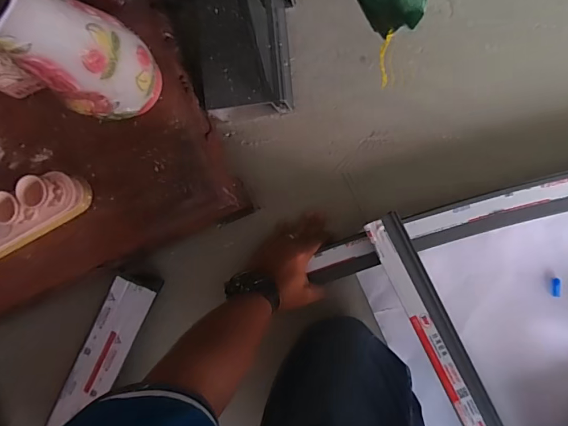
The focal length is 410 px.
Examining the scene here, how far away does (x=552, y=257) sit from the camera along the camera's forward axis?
570mm

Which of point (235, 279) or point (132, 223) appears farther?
point (132, 223)

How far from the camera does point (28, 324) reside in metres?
0.761

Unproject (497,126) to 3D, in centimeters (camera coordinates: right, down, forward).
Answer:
(31.7, -12.8, 58.8)

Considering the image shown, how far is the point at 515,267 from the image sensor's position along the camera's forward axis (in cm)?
58.4

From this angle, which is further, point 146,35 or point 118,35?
point 146,35

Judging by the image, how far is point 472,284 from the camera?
597mm

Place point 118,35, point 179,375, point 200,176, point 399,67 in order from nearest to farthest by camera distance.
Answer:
point 179,375
point 118,35
point 200,176
point 399,67

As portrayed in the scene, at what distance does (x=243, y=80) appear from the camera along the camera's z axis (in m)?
0.636

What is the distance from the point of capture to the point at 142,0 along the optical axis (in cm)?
64.2

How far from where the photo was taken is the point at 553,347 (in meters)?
0.561

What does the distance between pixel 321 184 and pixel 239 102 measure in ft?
0.567

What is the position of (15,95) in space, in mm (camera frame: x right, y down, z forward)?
(-373, -162, 646)

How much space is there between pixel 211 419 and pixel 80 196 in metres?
0.428

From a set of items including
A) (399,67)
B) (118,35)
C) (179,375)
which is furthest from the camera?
(399,67)

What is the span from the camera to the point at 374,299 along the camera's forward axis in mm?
630

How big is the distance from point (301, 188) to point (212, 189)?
0.527ft

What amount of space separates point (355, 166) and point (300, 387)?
13.40 inches

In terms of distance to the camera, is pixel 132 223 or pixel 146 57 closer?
pixel 146 57

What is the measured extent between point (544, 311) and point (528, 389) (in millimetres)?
121

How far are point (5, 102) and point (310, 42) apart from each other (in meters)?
0.449

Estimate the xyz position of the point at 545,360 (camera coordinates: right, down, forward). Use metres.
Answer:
(0.391, 0.221, 0.563)

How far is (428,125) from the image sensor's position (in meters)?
0.623
